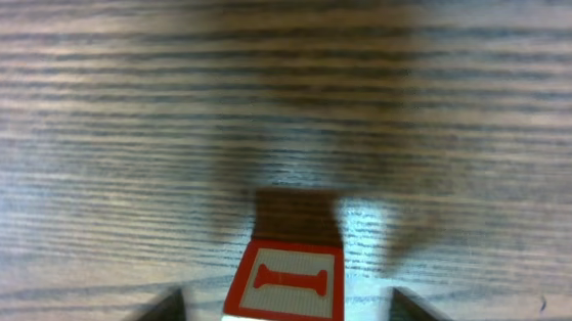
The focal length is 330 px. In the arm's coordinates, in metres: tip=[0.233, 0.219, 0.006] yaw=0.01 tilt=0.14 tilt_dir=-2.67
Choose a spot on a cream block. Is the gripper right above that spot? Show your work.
Cream block: pixel (288, 286)
Going straight down, the gripper lands at: (285, 304)
Error right in the image ≈ 0.002 m
Error up in the image ≈ 0.010 m
Image right, in the arm's axes = (cos(yaw), sin(yaw)) = (cos(0.01), sin(0.01)) = (1.000, 0.010)
Image up, in the arm's axes = (-sin(yaw), cos(yaw)) = (-0.010, 1.000)
Move = error right · image right + error up · image up = 0.002 · (1.000, 0.010) + 0.010 · (-0.010, 1.000) = (0.002, 0.010) m
Target = tip + move = (0.233, 0.219) + (0.002, 0.010) = (0.235, 0.229) m
Distance to move = √(0.002² + 0.010²) = 0.010 m
Lined up (within 0.02 m)? 0.010 < 0.02, so yes
